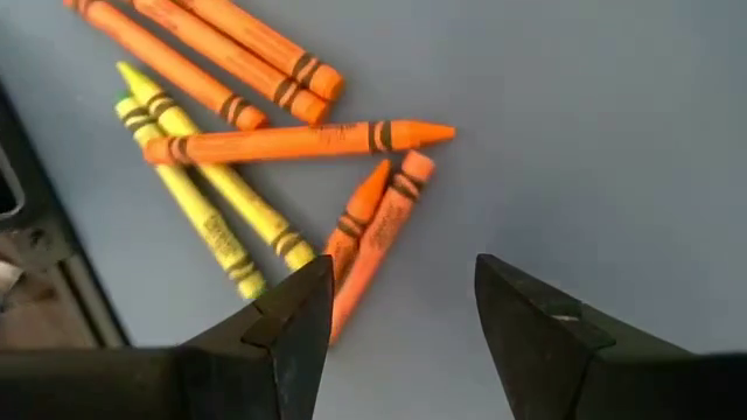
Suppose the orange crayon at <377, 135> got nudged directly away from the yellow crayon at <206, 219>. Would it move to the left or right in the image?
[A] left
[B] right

B

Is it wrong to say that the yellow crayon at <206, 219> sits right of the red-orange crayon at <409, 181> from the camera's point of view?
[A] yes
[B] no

A

